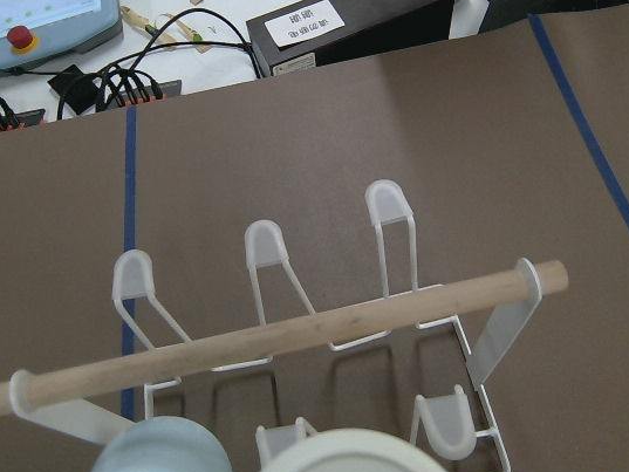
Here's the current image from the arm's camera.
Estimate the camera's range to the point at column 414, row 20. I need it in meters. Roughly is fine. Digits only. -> 0.61
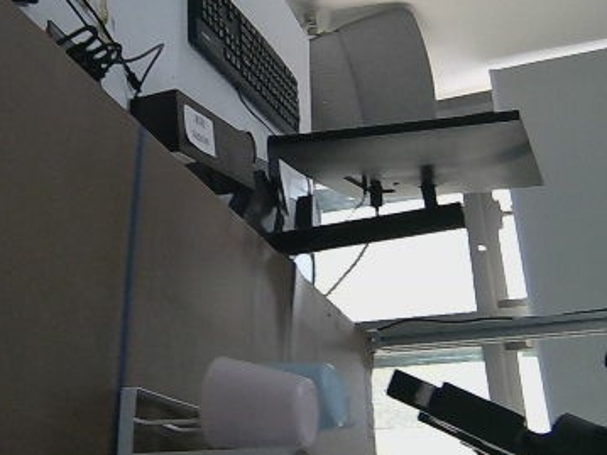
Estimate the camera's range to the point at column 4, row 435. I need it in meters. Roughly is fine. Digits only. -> 0.45
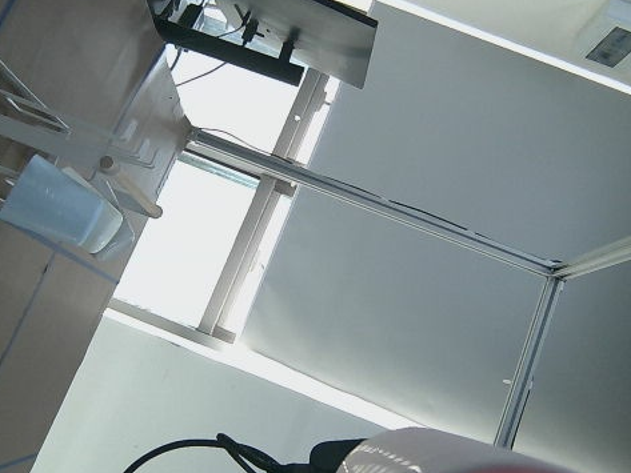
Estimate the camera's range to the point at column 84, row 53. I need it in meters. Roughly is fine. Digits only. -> 0.83
